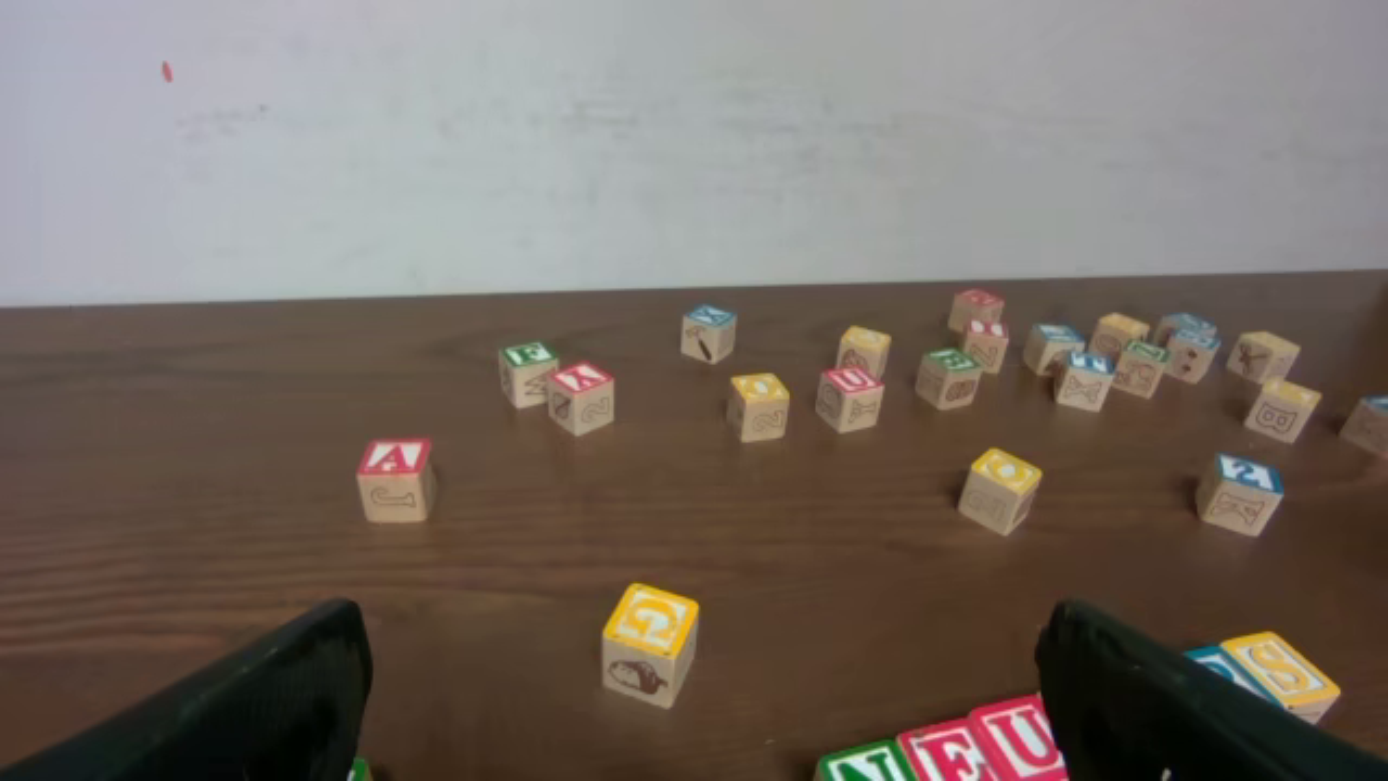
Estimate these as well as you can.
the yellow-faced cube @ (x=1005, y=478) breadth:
3.6 centimeters.
